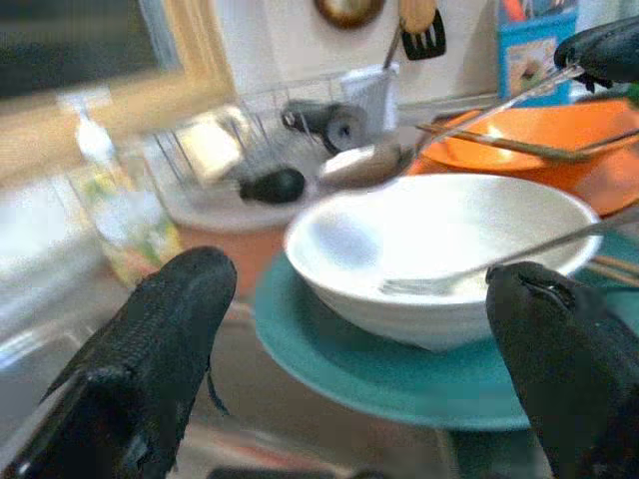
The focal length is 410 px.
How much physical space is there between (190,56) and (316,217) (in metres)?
0.603

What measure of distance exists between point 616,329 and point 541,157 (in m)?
0.280

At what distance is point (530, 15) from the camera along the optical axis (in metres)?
0.592

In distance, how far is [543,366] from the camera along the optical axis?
0.075m

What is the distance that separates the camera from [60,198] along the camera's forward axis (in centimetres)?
47.7

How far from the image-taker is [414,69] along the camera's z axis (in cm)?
77.7

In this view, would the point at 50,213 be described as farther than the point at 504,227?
Yes

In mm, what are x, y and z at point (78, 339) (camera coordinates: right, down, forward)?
(-225, 92, 375)

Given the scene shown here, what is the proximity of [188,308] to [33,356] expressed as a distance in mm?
379

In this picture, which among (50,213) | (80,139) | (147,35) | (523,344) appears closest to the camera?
(523,344)

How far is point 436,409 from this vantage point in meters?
0.165

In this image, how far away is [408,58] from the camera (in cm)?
76.9

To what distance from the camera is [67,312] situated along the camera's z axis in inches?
15.04

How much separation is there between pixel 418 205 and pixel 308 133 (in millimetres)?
423

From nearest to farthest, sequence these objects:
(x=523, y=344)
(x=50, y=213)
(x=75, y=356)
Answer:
(x=75, y=356) → (x=523, y=344) → (x=50, y=213)

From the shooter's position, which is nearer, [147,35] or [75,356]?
[75,356]

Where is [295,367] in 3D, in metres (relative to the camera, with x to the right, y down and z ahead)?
(-0.013, 0.060, 0.193)

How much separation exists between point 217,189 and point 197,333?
19.03 inches

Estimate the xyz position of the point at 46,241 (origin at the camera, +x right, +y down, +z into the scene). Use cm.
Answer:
(-31.5, 0.1, 46.3)

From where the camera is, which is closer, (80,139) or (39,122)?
(80,139)

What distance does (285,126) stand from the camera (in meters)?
0.677

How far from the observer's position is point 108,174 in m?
0.393

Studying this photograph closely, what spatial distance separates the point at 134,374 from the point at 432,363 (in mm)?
172
